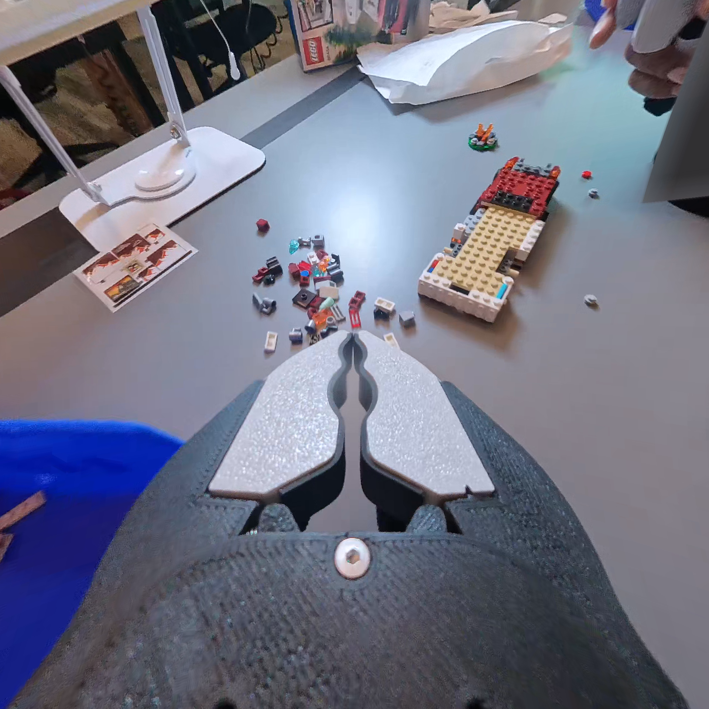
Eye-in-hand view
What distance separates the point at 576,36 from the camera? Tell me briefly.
47.0cm.
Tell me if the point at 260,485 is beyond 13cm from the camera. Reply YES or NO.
NO.
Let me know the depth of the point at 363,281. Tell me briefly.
Around 26.8cm.
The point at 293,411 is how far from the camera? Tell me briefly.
It's 8.4cm away.
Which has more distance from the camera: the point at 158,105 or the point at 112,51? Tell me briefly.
Farther: the point at 158,105
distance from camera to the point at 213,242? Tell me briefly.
Its depth is about 31.3cm.
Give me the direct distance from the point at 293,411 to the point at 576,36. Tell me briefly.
74.4cm
